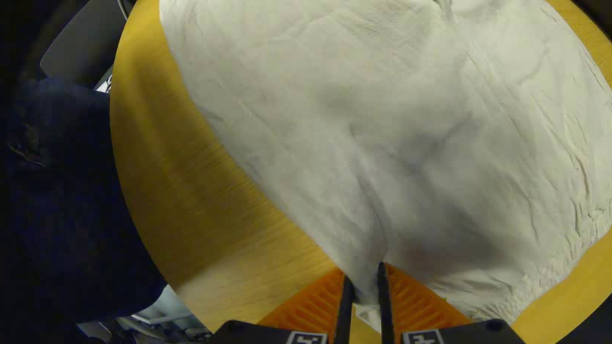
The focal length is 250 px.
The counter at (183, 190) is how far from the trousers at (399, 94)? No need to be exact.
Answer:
18 cm
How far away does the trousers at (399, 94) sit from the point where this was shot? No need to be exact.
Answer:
14 cm
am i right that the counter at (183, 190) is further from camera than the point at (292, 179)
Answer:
yes
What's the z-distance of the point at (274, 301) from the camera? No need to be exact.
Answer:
16 cm
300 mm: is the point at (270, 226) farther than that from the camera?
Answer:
no
